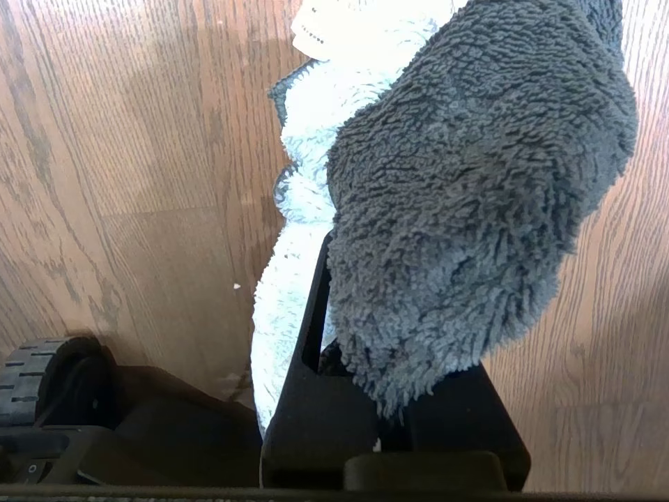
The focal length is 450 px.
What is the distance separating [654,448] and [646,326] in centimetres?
22.0

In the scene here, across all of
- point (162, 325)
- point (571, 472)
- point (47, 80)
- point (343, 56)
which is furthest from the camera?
point (571, 472)

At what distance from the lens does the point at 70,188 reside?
459 mm

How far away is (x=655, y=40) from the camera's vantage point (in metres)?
0.417

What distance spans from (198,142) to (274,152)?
0.077 metres

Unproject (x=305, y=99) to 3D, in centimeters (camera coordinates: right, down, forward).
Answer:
(-1.1, -5.4, 15.7)

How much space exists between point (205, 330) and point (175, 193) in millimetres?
171

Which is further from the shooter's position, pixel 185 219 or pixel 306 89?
pixel 185 219

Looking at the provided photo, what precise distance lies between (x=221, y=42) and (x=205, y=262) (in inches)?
8.94

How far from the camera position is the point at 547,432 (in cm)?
61.6

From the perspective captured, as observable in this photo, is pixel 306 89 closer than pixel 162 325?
Yes

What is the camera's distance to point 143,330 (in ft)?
1.744

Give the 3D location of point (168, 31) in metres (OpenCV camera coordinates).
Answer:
(-0.152, -0.201, 0.402)

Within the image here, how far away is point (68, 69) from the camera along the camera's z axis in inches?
16.26

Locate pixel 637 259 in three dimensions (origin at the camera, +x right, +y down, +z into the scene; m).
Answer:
(0.351, 0.009, 0.512)

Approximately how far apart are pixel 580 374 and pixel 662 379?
0.114m

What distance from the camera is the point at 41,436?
1.170ft

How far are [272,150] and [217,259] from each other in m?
0.138

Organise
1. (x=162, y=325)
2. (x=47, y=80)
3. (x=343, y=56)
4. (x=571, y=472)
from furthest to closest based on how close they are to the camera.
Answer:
(x=571, y=472) > (x=162, y=325) > (x=47, y=80) > (x=343, y=56)

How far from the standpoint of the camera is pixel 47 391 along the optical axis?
434 mm

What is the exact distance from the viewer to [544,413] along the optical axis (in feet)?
1.975

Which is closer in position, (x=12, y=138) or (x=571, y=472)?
(x=12, y=138)

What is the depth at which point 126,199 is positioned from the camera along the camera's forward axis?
465mm
